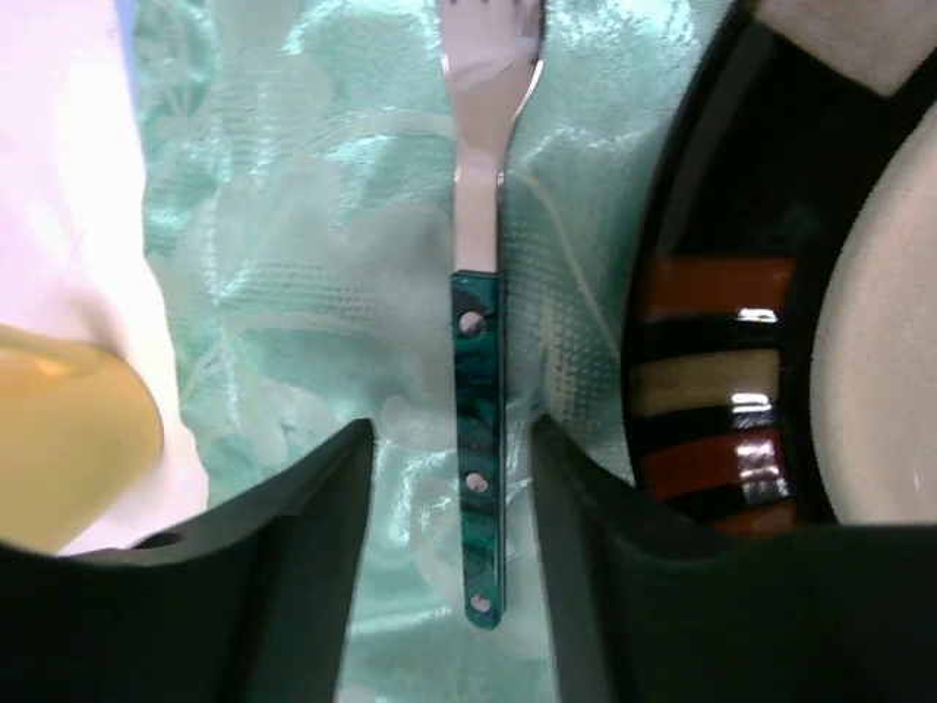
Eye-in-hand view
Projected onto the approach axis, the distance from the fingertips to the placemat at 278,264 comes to 4.6 cm.
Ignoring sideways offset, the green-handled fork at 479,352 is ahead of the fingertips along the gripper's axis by 0.9 cm.
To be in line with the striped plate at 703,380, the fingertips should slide 5.1 cm to the right.
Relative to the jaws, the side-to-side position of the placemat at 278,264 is 5.0 cm to the left.
